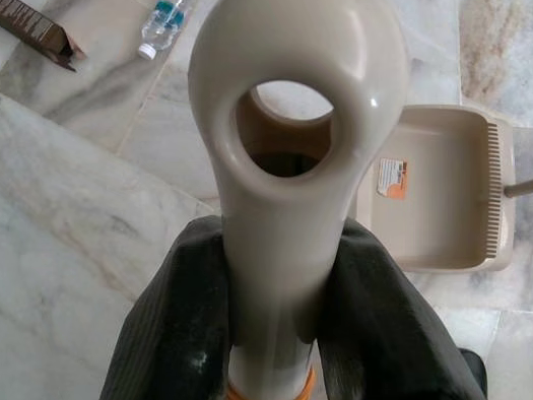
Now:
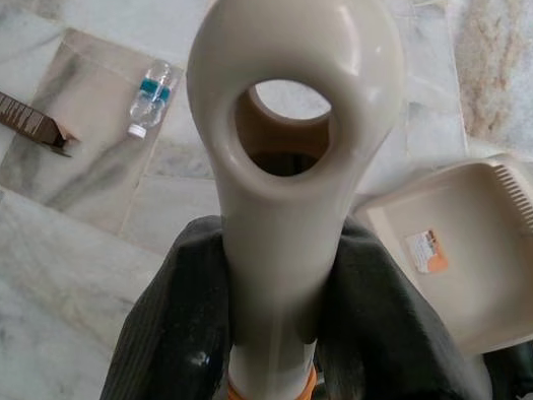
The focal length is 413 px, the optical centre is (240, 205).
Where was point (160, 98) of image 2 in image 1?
[173, 23]
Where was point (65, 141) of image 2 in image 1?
[72, 52]
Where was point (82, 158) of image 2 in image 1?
[87, 74]
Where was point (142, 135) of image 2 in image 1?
[152, 56]
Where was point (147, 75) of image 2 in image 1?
out of view
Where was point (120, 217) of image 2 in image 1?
[120, 136]
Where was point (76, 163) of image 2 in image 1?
[80, 79]
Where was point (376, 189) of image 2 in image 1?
hidden
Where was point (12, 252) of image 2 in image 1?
[4, 159]
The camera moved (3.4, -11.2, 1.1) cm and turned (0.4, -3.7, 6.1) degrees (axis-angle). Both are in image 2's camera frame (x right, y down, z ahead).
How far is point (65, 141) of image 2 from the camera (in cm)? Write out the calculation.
Match in image 1: (72, 52)
Lens distortion: small
Corrected for the turn = (72, 52) rotated by (-0.4, 3.7, -6.1) degrees = (88, 76)
Disparity in y = 76 − 141 = -65 px
Pixels from centre = 76 − 205 = -129 px
Depth = (focal length × move down − pixels from centre × move ahead) / disparity = (413 × (-11.2) − (-129) × 1.1) / (-65) = (-4625.6 − (-141.9)) / (-65) = -4483.7 / (-65) = 69.0 cm
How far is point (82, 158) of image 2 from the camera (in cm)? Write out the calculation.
Match in image 1: (87, 74)
Lens distortion: small
Corrected for the turn = (87, 74) rotated by (-0.4, 3.7, -6.1) degrees = (104, 95)
Disparity in y = 95 − 158 = -63 px
Pixels from centre = 95 − 205 = -110 px
Depth = (focal length × move down − pixels from centre × move ahead) / disparity = (413 × (-11.2) − (-110) × 1.1) / (-63) = (-4625.6 − (-121)) / (-63) = -4504.6 / (-63) = 71.5 cm
